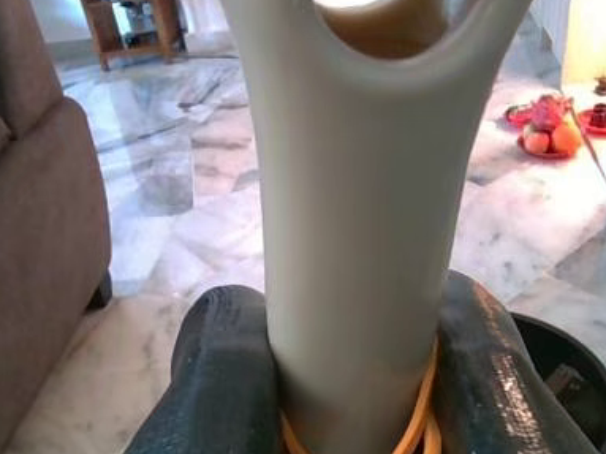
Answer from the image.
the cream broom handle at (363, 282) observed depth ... 2.6 inches.
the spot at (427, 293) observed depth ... 2.7 inches.
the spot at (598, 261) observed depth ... 50.1 inches.
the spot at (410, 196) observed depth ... 2.4 inches.
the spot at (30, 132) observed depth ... 41.3 inches.
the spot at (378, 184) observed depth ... 2.4 inches.
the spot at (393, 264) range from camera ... 2.5 inches.
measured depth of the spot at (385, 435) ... 3.0 inches.
